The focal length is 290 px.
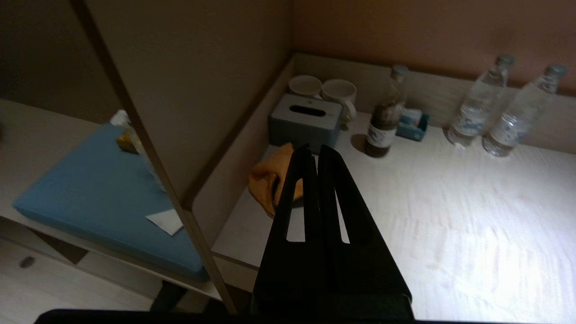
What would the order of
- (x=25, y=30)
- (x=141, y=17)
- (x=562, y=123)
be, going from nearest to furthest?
(x=141, y=17)
(x=562, y=123)
(x=25, y=30)

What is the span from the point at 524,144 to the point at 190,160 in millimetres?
826

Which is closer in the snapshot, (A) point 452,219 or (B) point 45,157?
(A) point 452,219

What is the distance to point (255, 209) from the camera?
2.076ft

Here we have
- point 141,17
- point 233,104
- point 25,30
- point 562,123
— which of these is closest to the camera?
point 141,17

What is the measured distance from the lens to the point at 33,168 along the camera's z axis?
3.795 feet

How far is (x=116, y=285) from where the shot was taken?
127.1 centimetres

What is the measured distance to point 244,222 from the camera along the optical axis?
609 millimetres

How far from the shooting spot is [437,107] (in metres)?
0.764

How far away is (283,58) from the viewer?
29.52 inches

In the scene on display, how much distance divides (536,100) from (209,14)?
0.678 metres

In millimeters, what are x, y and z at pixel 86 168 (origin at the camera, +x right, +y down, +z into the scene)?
(-729, 10, 1043)

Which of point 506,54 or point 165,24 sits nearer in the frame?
point 165,24

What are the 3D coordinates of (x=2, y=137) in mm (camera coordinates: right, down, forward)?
(-1273, -127, 1286)

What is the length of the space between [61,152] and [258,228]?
43.30 inches

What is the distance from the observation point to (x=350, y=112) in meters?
0.752

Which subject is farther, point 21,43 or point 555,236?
point 21,43

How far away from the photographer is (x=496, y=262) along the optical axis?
548mm

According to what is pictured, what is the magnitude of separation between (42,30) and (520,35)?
1.434m

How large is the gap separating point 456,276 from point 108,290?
1.353 metres

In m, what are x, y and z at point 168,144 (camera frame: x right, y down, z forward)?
(-0.162, -0.029, 0.392)

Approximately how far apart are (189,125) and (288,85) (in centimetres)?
41.2

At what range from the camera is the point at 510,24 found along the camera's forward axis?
23.84 inches
